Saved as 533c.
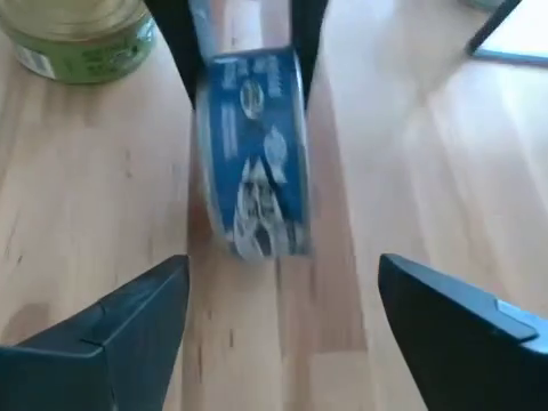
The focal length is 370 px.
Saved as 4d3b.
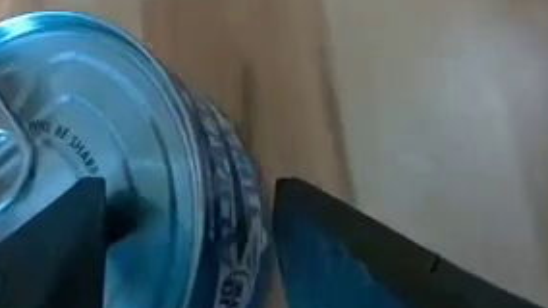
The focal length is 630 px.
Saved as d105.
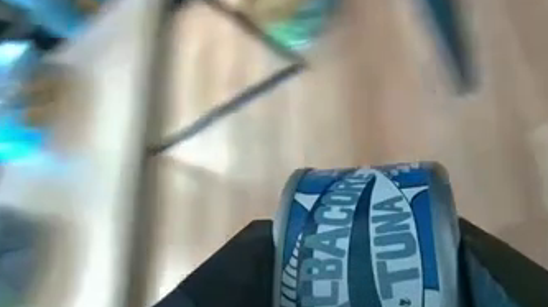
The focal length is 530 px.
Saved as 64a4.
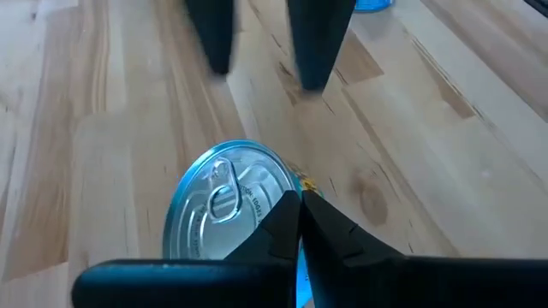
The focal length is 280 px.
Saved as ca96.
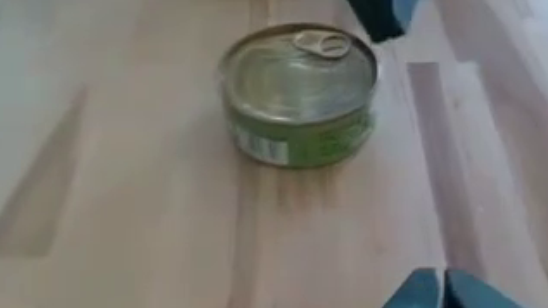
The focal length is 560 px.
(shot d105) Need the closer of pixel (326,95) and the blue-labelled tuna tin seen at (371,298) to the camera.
The blue-labelled tuna tin seen at (371,298) is the nearer one.
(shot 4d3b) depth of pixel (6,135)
Close to 10.9 cm.
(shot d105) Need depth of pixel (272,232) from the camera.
Pixel (272,232) sits about 9.8 cm away.
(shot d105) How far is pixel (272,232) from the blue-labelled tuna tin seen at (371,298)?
It's about 2.5 cm.
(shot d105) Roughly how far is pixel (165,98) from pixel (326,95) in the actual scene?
About 24.1 cm.
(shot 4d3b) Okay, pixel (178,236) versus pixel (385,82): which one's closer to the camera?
The closer one is pixel (178,236).
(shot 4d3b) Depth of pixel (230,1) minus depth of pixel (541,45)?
About 2.1 cm further away.
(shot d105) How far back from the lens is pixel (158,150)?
It's roughly 55.7 cm from the lens.
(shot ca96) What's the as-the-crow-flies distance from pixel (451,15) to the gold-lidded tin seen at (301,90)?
Around 15.7 cm, point to point.
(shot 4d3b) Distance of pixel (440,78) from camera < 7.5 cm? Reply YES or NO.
NO
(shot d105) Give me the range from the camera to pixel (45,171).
That's 34.8 cm.
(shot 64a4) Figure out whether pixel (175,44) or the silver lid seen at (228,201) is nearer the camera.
I'd say the silver lid seen at (228,201).
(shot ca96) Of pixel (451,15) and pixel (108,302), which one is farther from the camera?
Pixel (451,15) is the farther one.
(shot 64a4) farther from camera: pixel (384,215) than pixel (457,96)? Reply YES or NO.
NO
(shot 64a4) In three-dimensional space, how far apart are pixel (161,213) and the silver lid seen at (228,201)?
Straight line: 8.2 cm.
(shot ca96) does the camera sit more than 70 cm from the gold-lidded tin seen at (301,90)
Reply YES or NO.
NO
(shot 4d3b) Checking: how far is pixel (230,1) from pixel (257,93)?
They're about 2.3 cm apart.
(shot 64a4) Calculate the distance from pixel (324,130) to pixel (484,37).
I get 19.1 cm.
